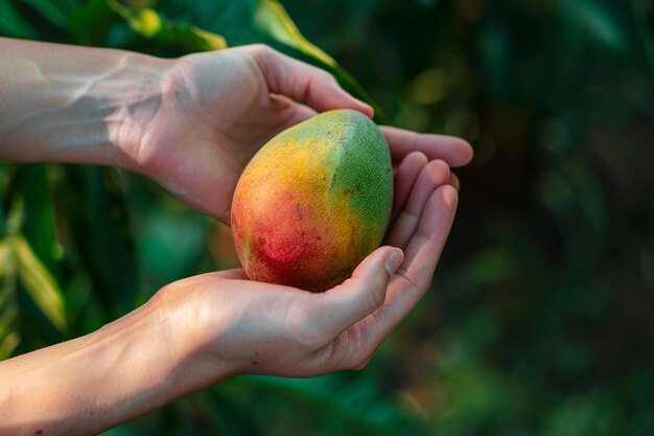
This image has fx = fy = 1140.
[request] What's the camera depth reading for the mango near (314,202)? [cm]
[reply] Approximately 57.8 cm.
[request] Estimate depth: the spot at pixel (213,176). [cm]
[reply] Approximately 65.7 cm.
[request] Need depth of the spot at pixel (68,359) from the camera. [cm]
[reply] Approximately 55.9 cm.
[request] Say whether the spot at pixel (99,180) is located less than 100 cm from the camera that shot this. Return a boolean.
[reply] True
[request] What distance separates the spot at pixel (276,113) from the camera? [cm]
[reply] Approximately 68.6 cm.
